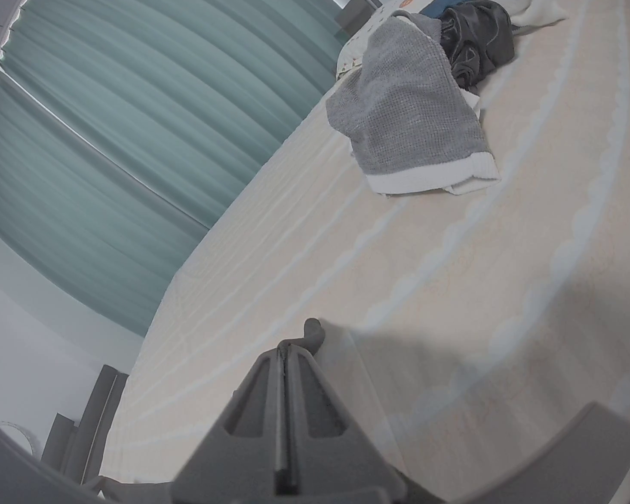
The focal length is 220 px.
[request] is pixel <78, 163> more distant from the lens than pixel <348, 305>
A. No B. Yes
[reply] B
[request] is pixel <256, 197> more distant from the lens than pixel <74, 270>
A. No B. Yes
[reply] A
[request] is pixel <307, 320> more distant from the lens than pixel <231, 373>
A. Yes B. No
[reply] B
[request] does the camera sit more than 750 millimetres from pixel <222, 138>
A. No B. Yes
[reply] B
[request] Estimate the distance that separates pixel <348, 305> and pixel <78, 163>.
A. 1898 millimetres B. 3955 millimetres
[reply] A
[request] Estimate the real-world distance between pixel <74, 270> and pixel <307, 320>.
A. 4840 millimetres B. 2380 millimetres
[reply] B
